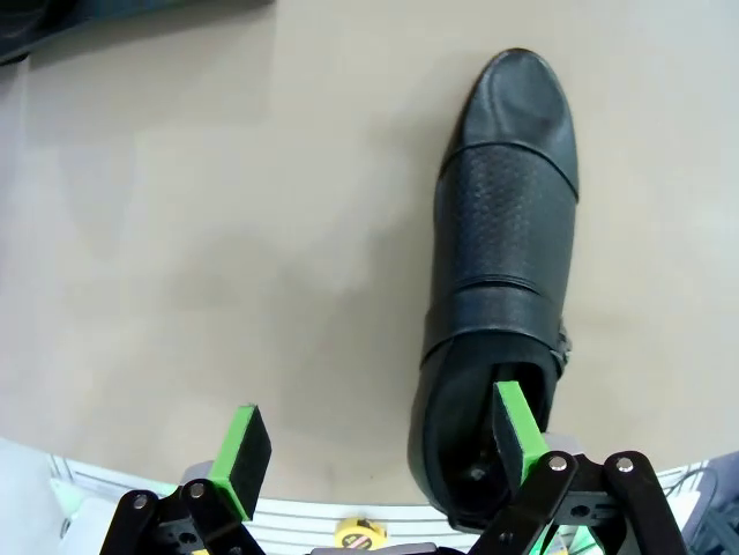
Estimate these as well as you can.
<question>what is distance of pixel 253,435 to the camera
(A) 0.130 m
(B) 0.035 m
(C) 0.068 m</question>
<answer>(A)</answer>
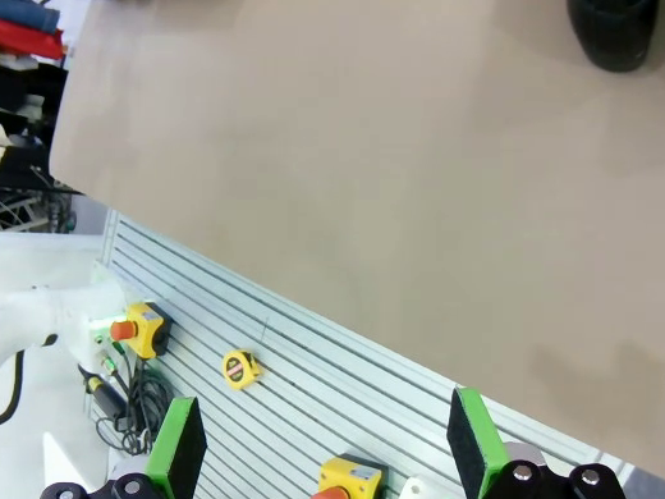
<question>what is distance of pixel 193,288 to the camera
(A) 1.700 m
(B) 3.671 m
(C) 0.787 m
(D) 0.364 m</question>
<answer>(C)</answer>
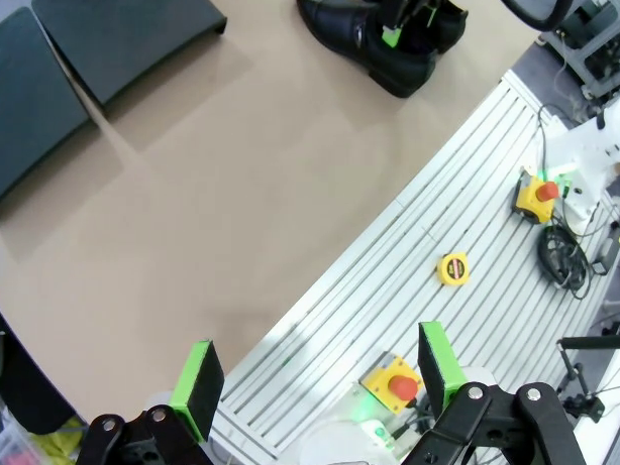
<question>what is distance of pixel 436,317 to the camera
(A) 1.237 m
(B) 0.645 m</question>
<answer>(B)</answer>
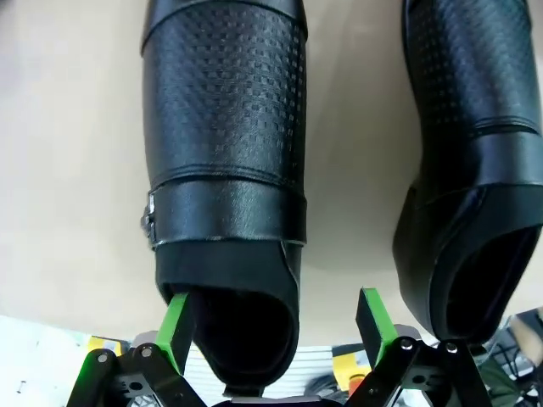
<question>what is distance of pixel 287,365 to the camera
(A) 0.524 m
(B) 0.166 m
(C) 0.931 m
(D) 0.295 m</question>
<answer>(B)</answer>
